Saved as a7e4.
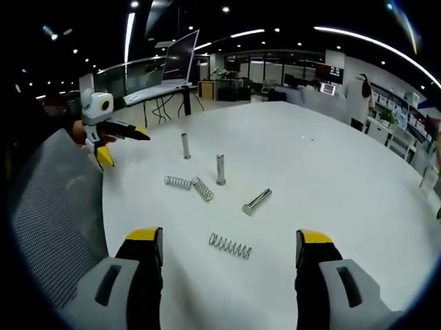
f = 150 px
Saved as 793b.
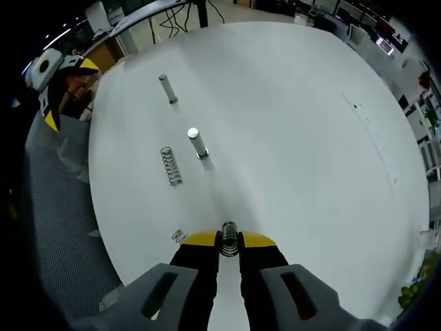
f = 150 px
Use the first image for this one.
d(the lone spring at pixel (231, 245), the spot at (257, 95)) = 557.5 centimetres
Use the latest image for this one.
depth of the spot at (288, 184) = 17.9 centimetres
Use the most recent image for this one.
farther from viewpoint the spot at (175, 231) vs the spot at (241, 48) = the spot at (241, 48)
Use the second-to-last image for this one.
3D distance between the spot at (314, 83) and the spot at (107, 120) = 363.7 centimetres
